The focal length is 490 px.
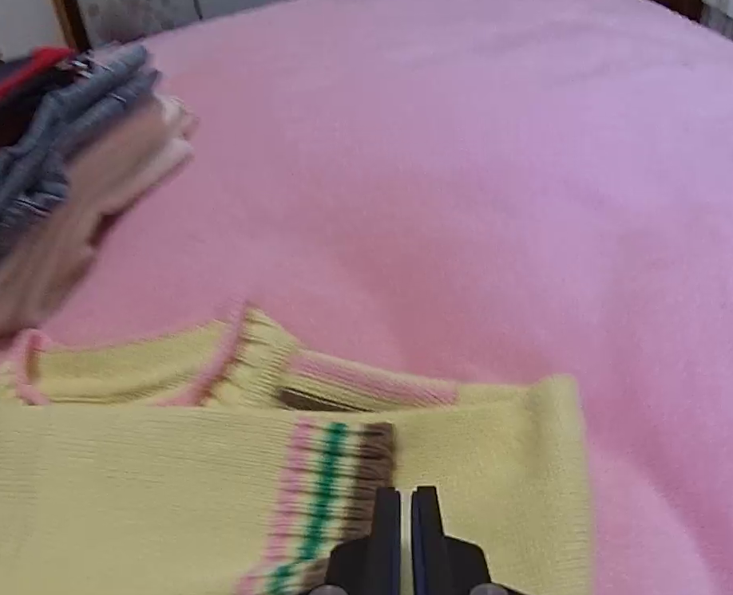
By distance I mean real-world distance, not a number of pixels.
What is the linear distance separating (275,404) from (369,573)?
0.098 meters

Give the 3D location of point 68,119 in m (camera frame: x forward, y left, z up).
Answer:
(0.274, 0.203, 0.129)

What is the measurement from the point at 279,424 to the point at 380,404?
36mm

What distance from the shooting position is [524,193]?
260 mm

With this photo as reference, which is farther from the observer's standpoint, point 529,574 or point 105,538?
point 105,538

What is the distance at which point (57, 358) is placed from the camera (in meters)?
0.204

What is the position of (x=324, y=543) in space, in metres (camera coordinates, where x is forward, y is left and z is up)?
(0.128, 0.013, -0.070)

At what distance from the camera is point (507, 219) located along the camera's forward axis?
24.3cm

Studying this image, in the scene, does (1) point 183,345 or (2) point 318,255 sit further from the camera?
(2) point 318,255

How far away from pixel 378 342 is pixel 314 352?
26 mm

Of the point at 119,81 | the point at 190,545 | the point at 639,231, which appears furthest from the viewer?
the point at 119,81

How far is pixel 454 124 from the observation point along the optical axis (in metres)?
0.340

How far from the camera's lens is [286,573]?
11.8 cm

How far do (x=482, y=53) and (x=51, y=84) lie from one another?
0.430 metres

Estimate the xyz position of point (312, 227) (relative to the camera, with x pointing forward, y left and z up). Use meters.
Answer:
(0.264, 0.029, 0.038)

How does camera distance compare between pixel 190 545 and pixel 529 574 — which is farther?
pixel 190 545

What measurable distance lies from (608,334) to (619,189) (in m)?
0.119

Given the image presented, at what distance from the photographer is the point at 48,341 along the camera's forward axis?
0.711ft

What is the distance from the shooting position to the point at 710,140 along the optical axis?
295 millimetres

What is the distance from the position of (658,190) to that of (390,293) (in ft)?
0.581

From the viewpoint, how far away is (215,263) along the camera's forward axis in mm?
255

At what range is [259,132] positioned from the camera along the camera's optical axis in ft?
1.290

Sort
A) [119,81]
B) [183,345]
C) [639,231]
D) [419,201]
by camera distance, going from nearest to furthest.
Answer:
[183,345]
[639,231]
[419,201]
[119,81]
